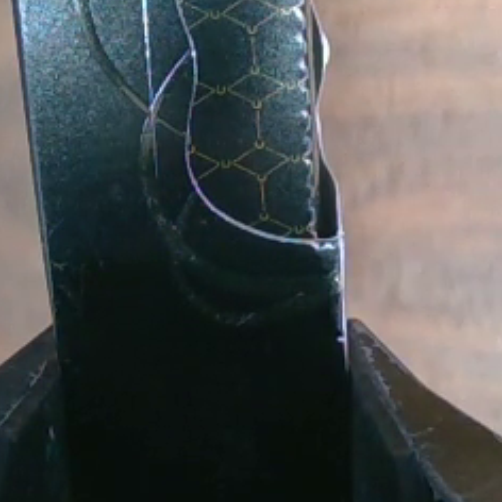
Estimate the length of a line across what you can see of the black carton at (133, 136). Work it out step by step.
Actual span ≈ 3.7 cm
Endpoints: (33, 143), (316, 126)
Apparent span = √((316 − 33)² + (143 − 126)²) = 284 px
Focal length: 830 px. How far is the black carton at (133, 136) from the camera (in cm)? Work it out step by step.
Depth = focal length × actual span / apparent span = 830 × 3.7 / 284 = 10.8 cm
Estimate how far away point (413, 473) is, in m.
0.079
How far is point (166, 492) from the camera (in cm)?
11.5
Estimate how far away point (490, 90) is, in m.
0.213
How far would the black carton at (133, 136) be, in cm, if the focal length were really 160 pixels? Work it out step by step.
Depth = focal length × actual span / apparent span = 160 × 3.7 / 284 = 2.1 cm
